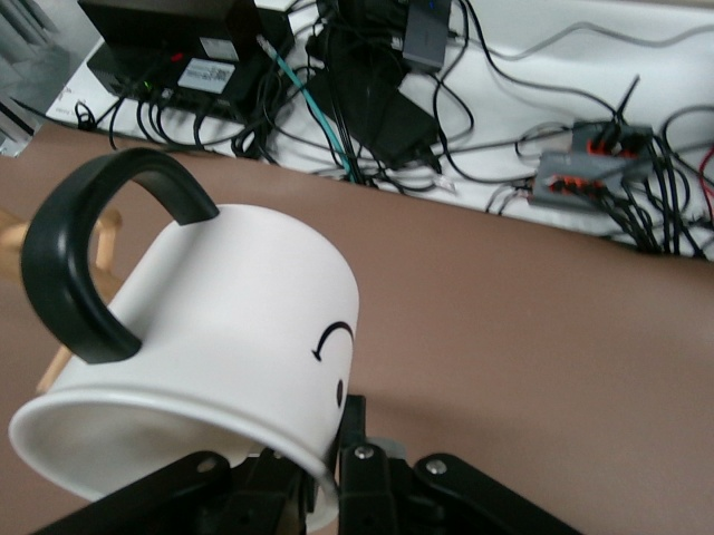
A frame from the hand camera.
In camera coordinates, the spot at pixel (182, 124) has a depth of 644 mm.
Measured in 3D, the distance from the spot at pixel (640, 282) to the spot at pixel (673, 367) is 95 mm.
As for the spot at pixel (640, 282) and the cup near (213, 361), the farther away is the spot at pixel (640, 282).
The picture puts the spot at pixel (67, 309) at a depth of 95 mm.
From where the picture was taken, the spot at pixel (377, 464) is about 115 mm away.
